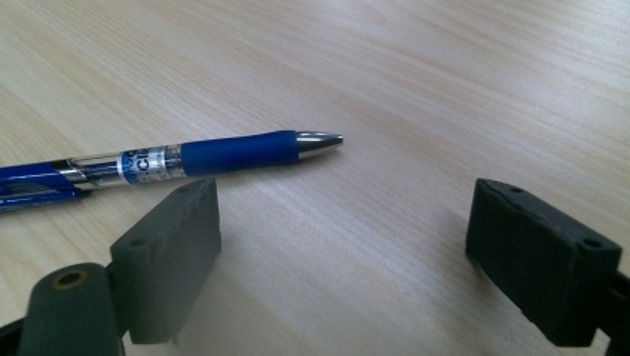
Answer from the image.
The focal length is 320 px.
From the camera's viewpoint, the closer of the spot at pixel 544,249 and the spot at pixel 91,239 is the spot at pixel 544,249.
The depth of the pen seen at 171,159 is 11 cm.
In the comparison between the spot at pixel 511,208 and the spot at pixel 156,85, the closer to the camera is the spot at pixel 511,208.
